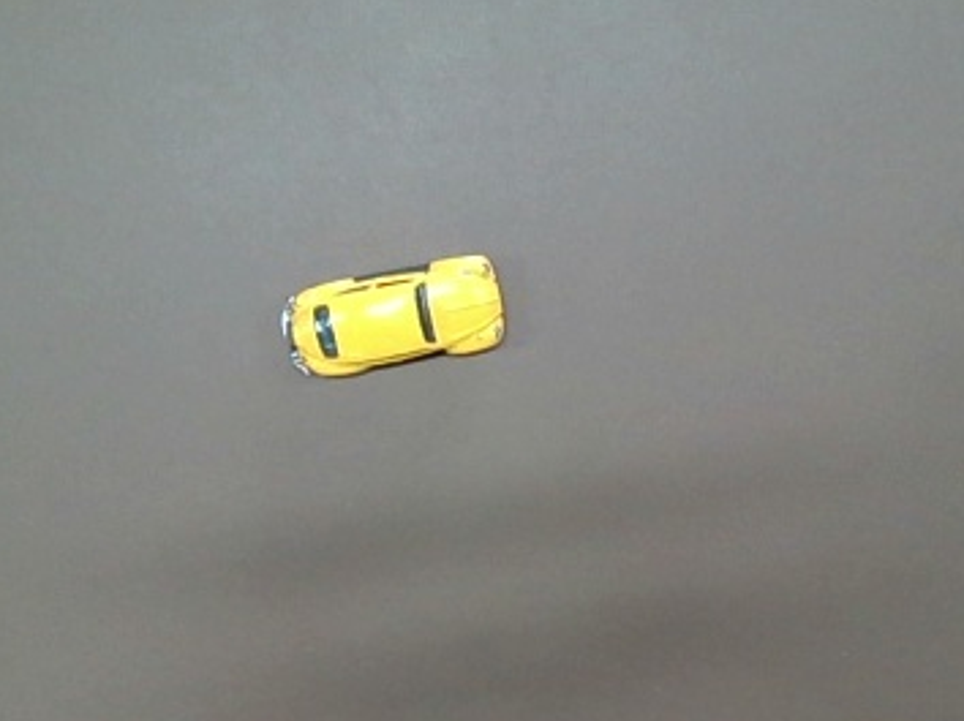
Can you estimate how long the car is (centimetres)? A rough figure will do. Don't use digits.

Eleven centimetres.

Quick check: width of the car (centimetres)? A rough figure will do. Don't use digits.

Five centimetres.

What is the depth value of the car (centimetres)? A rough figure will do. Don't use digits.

Fifty-two centimetres.

